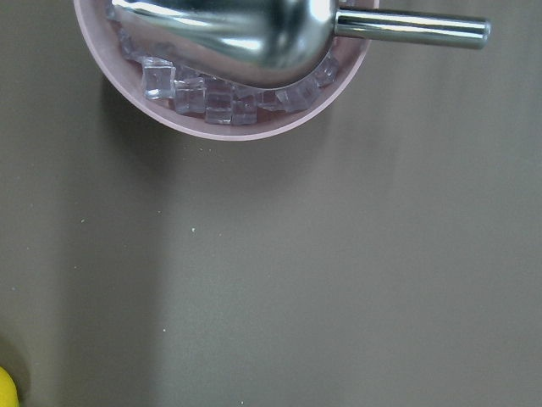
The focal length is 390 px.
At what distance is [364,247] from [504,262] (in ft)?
0.48

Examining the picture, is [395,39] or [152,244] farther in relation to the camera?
[152,244]

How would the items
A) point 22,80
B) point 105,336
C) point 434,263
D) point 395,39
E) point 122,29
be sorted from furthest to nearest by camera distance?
point 434,263
point 105,336
point 22,80
point 122,29
point 395,39

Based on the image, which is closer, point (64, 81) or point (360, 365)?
point (64, 81)

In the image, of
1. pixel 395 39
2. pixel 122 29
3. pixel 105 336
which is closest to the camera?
pixel 395 39

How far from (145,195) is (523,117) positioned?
368 mm

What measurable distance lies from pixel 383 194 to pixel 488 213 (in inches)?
4.29

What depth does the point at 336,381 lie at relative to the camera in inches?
15.24

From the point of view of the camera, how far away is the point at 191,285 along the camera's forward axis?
0.36m

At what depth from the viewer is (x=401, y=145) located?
371 mm

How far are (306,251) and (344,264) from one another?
39 mm

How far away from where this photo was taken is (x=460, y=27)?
242 millimetres

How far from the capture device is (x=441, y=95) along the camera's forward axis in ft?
1.22

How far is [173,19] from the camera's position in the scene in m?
0.25

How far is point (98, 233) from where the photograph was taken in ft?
1.15

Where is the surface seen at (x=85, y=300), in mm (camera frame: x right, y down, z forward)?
(-170, 89, 356)

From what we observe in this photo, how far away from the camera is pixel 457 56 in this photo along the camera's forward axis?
1.208 ft

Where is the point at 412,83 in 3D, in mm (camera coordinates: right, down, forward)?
(131, -111, 367)

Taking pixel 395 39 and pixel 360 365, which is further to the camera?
pixel 360 365

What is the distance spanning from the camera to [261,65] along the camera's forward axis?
262 mm

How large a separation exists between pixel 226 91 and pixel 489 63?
10.08 inches

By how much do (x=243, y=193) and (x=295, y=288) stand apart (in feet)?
0.34

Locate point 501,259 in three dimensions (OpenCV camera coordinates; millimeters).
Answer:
(230, 57, 391)
